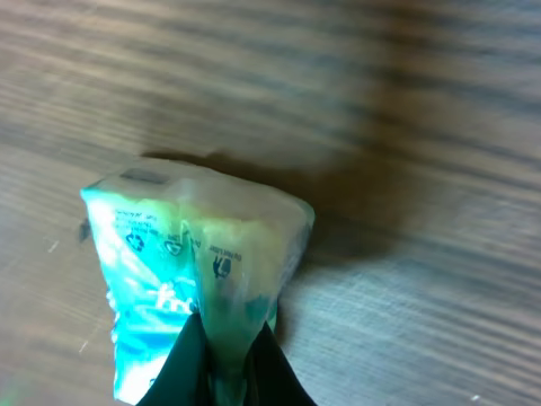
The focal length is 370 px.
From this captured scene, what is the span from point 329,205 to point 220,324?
0.04m

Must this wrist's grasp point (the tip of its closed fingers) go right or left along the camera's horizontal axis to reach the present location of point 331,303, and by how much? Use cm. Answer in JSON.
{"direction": "right", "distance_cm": 2.6}

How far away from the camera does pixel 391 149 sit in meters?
0.08

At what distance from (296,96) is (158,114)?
3.6 centimetres

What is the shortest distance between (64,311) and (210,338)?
3.73 inches

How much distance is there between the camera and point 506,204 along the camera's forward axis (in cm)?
8.2

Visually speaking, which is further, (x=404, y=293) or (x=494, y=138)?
(x=404, y=293)

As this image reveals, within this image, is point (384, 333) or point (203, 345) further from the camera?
point (384, 333)

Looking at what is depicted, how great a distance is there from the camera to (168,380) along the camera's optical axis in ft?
0.20

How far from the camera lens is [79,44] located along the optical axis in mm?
89

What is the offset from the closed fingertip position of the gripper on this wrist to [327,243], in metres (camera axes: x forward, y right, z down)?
(0.002, 0.023, -0.024)

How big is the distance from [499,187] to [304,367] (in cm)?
7.6

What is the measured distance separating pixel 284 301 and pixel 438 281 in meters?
0.04

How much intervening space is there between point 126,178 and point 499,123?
8.5 cm

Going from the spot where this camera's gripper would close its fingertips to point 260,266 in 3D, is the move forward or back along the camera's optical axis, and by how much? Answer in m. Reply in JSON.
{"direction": "back", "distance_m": 0.018}

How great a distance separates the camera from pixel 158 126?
9.4 centimetres

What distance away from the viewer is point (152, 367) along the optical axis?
0.336 feet

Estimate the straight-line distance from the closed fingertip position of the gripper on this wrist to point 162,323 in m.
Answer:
0.02

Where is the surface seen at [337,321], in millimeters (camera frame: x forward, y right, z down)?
(107, 19, 34)

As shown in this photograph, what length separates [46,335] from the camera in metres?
0.15

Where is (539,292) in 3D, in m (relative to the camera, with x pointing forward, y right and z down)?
(0.088, 0.061, 0.020)

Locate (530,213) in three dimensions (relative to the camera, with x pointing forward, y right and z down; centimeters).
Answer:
(8.1, 5.4, 0.2)

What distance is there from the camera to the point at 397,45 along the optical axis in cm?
7.4

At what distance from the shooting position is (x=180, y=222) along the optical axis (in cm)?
8.2

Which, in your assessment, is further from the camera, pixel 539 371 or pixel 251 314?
pixel 539 371
